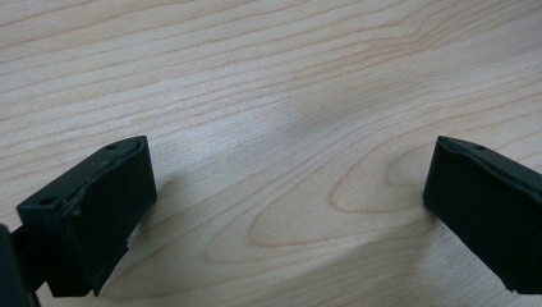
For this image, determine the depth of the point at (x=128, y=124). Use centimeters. 10.9
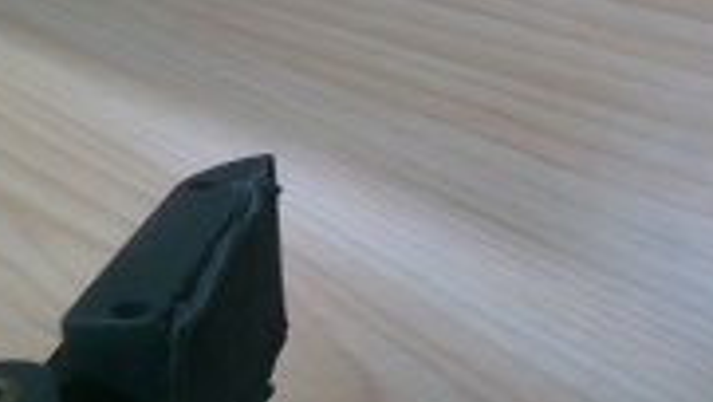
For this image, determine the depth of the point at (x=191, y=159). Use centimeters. 18.6
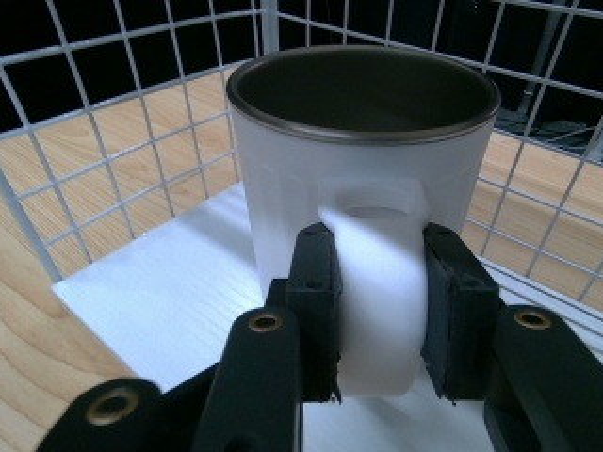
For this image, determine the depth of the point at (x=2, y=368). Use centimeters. 19.0
